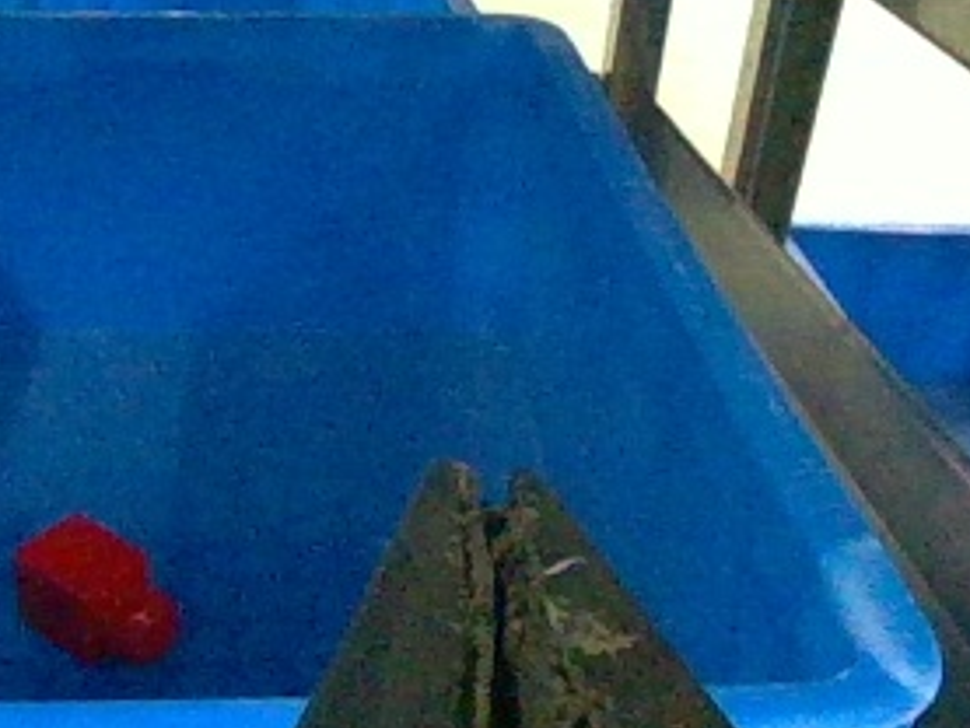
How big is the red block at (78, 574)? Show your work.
Physical size ~ 5.5 cm
Edge pixels: (50, 526), (130, 662)
Size in pixels = sqrt((130 - 50)**2 + (662 - 526)**2) = 158 px
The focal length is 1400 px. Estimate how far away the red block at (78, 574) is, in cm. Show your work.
Distance = focal length * physical size / size in pixels = 1400 * 5.5 / 158 = 48.7 cm
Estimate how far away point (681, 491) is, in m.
0.388
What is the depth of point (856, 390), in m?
0.614
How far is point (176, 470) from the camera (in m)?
0.599
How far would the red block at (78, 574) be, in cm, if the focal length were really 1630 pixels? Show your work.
Distance = focal length * physical size / size in pixels = 1630 * 5.5 / 158 = 56.7 cm
